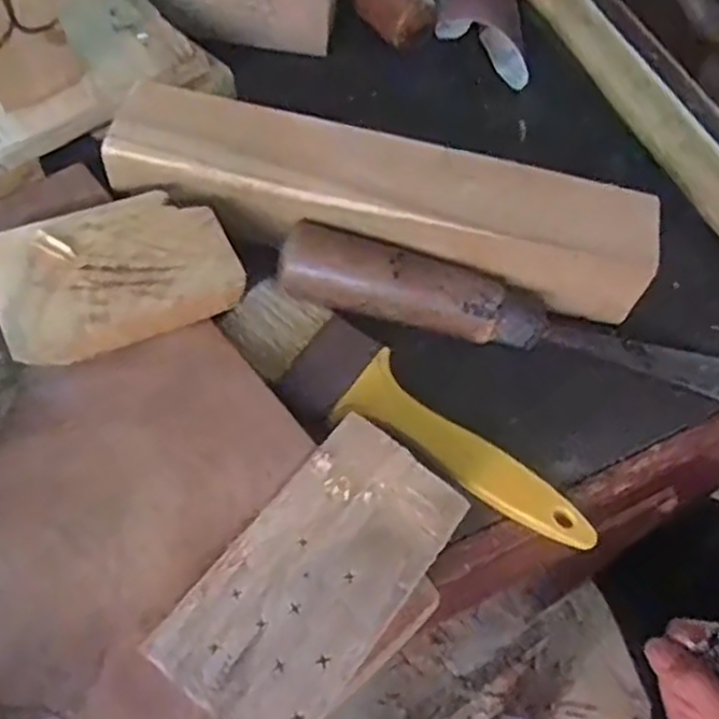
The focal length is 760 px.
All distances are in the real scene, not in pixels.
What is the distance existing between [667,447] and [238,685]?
205 millimetres

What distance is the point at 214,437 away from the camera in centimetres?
29.4

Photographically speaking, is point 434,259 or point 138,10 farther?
point 138,10

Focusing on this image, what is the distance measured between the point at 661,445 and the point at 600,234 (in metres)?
0.10

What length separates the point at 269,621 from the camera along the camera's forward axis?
257mm

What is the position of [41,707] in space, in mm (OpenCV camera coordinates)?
(-103, 113, 247)

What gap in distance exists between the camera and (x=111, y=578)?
267 mm

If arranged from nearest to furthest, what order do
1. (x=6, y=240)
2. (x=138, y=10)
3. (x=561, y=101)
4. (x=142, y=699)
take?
(x=142, y=699)
(x=6, y=240)
(x=138, y=10)
(x=561, y=101)

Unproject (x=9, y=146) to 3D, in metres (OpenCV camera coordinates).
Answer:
(-0.159, -0.096, 0.345)

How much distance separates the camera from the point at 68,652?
0.837 ft

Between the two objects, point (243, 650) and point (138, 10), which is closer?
point (243, 650)

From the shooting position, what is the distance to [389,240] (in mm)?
334

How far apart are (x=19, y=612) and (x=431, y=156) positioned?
24.6cm

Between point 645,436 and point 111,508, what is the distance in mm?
224

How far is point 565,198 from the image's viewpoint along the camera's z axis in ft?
1.08

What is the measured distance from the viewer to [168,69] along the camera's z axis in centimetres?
36.9

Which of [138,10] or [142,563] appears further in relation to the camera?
[138,10]

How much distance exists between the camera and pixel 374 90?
452 millimetres

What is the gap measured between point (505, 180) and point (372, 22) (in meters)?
0.16

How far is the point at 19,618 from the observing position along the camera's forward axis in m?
0.26

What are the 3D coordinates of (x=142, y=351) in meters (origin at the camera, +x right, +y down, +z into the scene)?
(-0.089, -0.003, 0.312)

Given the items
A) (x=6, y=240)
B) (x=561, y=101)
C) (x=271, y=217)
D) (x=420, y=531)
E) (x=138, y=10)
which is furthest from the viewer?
(x=561, y=101)

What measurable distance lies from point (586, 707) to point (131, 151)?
903 millimetres
